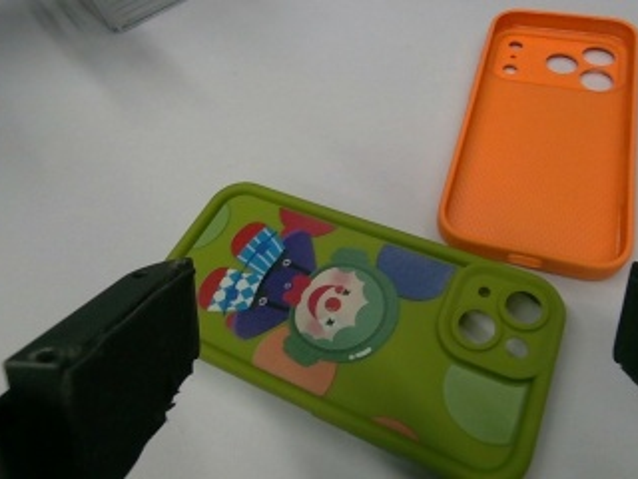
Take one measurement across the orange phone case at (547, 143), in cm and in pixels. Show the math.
Real span ≈ 7.6 cm
Endpoints: (460, 136), (635, 151)
Apparent span = √((635 − 460)² + (151 − 136)²) = 176 px
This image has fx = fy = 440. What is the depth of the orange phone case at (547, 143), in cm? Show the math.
Depth = focal length × real span ÷ apparent span = 440 × 7.6 ÷ 176 = 19.0 cm
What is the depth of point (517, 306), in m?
0.156
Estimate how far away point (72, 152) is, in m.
0.239
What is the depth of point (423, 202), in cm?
19.5
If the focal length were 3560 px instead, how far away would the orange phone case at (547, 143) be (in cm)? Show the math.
Depth = focal length × real span ÷ apparent span = 3560 × 7.6 ÷ 176 = 153.7 cm
